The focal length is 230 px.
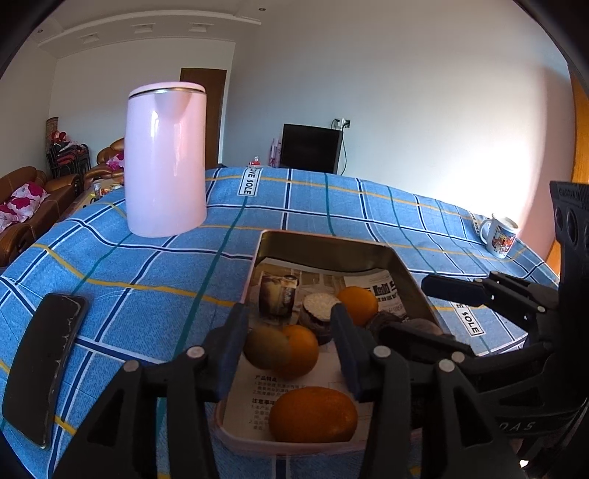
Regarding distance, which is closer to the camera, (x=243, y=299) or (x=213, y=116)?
(x=243, y=299)

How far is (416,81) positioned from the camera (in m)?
0.973

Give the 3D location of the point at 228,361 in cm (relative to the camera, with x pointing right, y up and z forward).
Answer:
(-2.4, -4.4, 8.1)

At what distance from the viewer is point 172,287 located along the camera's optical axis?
195 millimetres

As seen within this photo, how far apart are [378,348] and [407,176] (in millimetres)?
1519

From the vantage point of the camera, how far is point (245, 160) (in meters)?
3.216

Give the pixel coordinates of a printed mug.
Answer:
(499, 235)

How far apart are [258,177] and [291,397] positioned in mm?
408

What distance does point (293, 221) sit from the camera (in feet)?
1.221

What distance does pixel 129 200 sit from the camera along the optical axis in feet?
0.844

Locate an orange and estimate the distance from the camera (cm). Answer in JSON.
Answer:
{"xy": [303, 348], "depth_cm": 13.5}

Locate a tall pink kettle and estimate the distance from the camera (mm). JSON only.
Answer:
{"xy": [165, 158], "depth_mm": 242}

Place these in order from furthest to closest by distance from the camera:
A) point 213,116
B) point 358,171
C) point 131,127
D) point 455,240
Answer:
point 213,116 > point 358,171 > point 455,240 > point 131,127

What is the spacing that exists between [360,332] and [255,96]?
3439mm

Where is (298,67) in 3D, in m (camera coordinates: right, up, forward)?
(0.113, 1.975, 1.811)

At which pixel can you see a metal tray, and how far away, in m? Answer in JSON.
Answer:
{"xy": [324, 244], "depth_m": 0.242}

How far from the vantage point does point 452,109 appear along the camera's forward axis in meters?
0.860

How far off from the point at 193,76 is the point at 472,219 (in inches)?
176.10

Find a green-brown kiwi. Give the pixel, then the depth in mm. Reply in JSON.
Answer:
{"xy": [265, 347], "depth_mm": 114}

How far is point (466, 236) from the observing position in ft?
1.474

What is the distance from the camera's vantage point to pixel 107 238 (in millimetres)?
249

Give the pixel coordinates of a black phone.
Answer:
(44, 364)

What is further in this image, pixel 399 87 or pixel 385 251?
pixel 399 87
